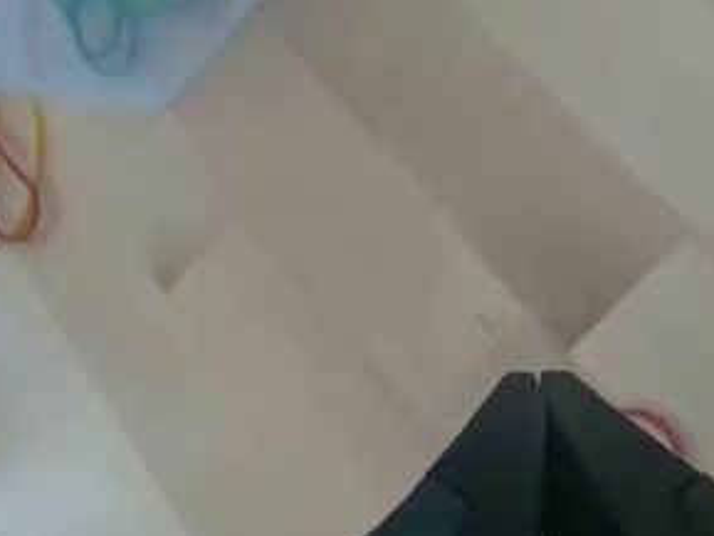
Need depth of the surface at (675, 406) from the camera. roughly 20 centimeters
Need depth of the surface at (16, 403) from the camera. roughly 33 centimeters
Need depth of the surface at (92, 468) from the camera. roughly 31 centimeters
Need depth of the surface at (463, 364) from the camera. roughly 23 centimeters
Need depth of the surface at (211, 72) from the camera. roughly 29 centimeters
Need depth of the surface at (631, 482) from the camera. roughly 7 centimeters
